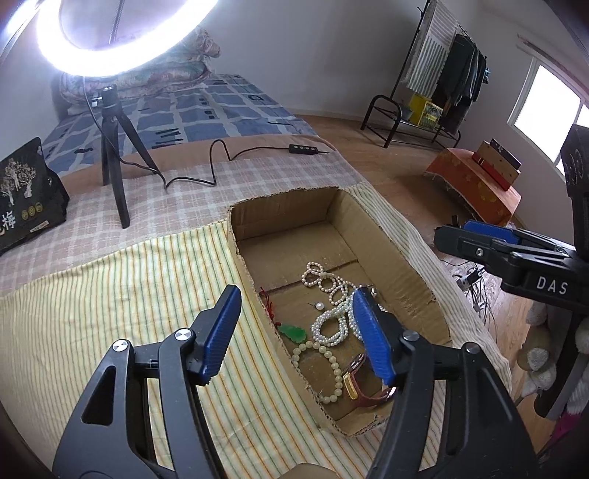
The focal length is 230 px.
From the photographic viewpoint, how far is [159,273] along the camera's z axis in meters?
0.231

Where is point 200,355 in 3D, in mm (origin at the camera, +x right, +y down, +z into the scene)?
(-32, 42, 64)

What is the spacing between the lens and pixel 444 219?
1145 mm

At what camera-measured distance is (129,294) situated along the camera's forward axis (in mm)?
202

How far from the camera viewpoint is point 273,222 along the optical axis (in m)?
0.294

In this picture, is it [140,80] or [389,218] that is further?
[140,80]

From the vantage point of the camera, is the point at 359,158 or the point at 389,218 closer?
the point at 389,218

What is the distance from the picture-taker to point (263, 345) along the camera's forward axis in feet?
0.688

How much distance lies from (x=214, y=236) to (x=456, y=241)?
0.270m

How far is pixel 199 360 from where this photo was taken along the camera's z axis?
0.205ft

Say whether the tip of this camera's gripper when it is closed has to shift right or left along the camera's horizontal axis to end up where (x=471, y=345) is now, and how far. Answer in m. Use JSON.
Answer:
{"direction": "right", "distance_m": 0.069}

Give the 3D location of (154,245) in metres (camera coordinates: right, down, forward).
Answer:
(-0.178, 0.017, 0.247)

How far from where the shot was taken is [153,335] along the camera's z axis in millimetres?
184

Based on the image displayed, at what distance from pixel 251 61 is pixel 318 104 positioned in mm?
710

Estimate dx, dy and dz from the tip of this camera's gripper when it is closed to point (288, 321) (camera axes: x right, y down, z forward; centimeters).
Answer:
(-0.7, 6.1, 10.1)

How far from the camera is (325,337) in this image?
0.221m

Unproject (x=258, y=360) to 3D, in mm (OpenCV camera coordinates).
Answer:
(-36, 127, 198)

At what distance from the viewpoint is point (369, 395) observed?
0.611 ft

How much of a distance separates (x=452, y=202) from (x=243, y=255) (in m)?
1.632

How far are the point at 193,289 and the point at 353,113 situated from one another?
2155 millimetres

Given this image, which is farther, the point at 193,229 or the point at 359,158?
the point at 359,158

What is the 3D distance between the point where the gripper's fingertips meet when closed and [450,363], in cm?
9.3

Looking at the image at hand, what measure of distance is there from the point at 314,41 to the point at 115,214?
66.89 inches

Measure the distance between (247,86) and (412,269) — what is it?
1139 millimetres

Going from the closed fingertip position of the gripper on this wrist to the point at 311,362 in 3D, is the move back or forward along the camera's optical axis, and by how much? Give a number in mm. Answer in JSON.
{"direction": "forward", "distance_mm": 72}

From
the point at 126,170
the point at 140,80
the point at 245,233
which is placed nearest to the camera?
the point at 245,233

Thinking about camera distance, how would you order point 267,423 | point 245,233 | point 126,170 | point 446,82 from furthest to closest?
point 446,82 → point 126,170 → point 245,233 → point 267,423
